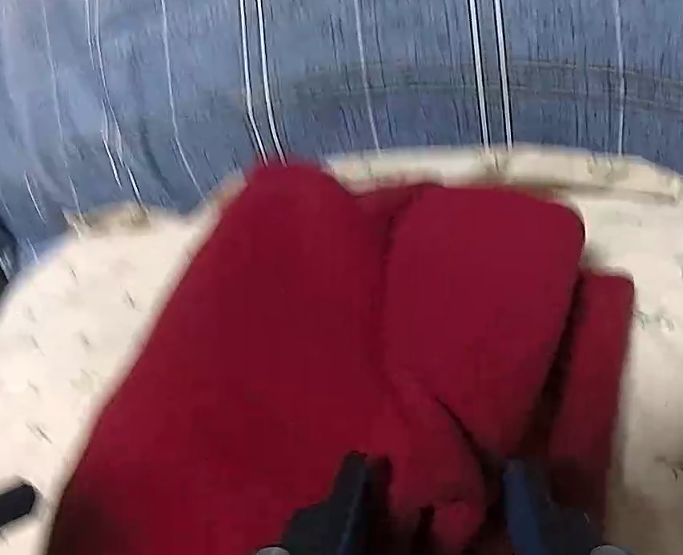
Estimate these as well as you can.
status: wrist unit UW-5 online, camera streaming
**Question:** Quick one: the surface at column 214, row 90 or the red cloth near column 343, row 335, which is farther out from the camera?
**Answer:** The surface at column 214, row 90.

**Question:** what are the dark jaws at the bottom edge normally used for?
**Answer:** Gripping and holding things

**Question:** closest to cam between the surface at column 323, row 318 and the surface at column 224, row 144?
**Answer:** The surface at column 323, row 318.

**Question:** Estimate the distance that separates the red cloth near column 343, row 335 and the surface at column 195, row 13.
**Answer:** 0.291 m.

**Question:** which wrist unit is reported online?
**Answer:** The wrist unit reported online is UW-5.

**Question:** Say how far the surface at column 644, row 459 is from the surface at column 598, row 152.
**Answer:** 0.195 m.

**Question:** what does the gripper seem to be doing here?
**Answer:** It seems to be handling or folding a piece of red fabric.

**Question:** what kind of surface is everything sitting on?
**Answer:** A cream fabric surface with a small print, with blue striped fabric behind it.

